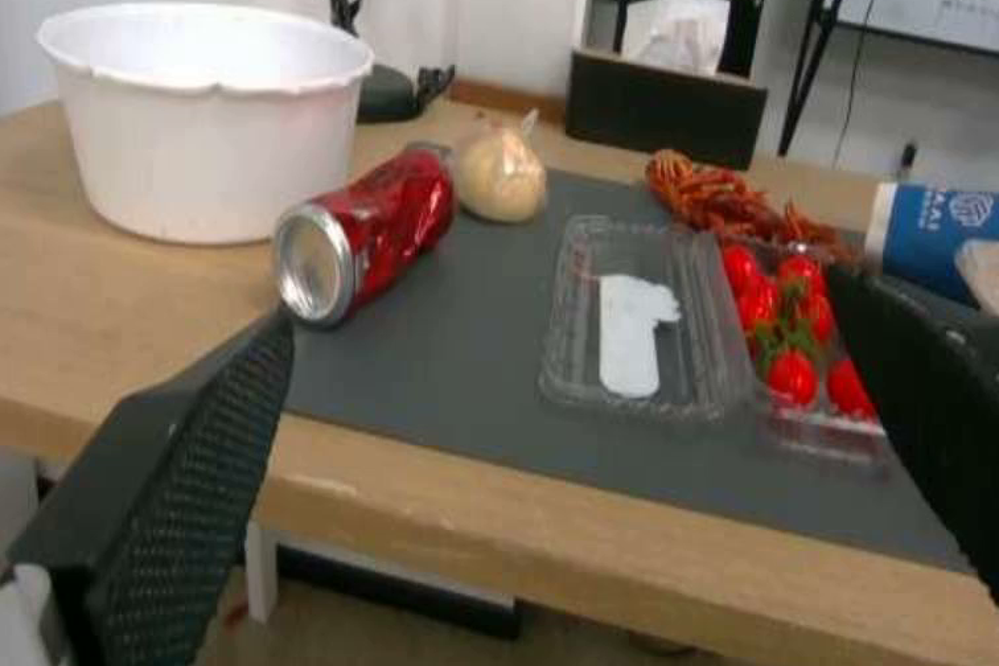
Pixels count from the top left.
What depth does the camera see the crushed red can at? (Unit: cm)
35.9 cm
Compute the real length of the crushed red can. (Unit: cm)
13.4 cm
